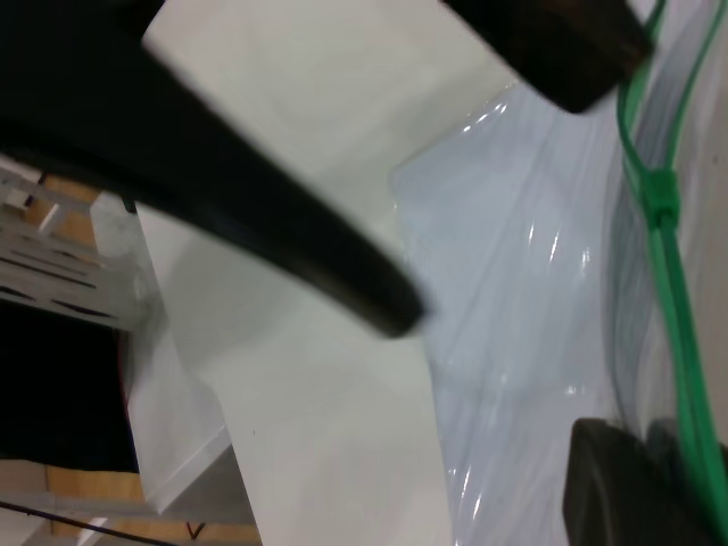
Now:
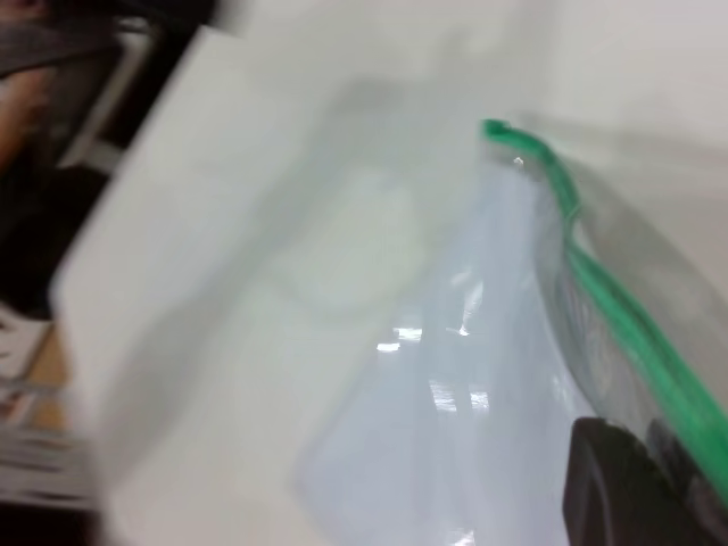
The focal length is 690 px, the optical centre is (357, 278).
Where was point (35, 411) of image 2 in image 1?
[62, 222]
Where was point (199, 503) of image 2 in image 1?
[284, 355]
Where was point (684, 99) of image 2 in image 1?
out of view
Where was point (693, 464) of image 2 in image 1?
on the gripper
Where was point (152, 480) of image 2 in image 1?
[228, 322]
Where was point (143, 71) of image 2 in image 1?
out of view
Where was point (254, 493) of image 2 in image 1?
[352, 356]
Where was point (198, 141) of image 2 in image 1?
out of view
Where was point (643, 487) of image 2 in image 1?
on the gripper
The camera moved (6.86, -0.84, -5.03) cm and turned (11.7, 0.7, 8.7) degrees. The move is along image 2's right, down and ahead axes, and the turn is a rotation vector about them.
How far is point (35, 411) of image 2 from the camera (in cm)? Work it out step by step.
In image 1: (62, 222)
Lens distortion: small
With the camera's turn undone = (62, 222) rotated by (-11.7, -0.7, -8.7) degrees = (54, 410)
Disparity in x = 54 - 35 = 19 px
Pixels from centre = 54 - 357 = -303 px
Depth = (focal length * move right - pixels from centre * move ahead) / disparity = (690 * 6.86 - (-303) * (-5.03)) / 19 = (4733.4 - 1524.09) / 19 = 3209.31 / 19 = 168.9 cm
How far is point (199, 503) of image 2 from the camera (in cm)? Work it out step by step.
In image 1: (284, 355)
Lens distortion: small
With the camera's turn undone = (284, 355) rotated by (-11.7, -0.7, -8.7) degrees = (296, 514)
Disparity in x = 296 - 199 = 97 px
Pixels from centre = 296 - 357 = -61 px
Depth = (focal length * move right - pixels from centre * move ahead) / disparity = (690 * 6.86 - (-61) * (-5.03)) / 97 = (4733.4 - 306.83) / 97 = 4426.57 / 97 = 45.6 cm
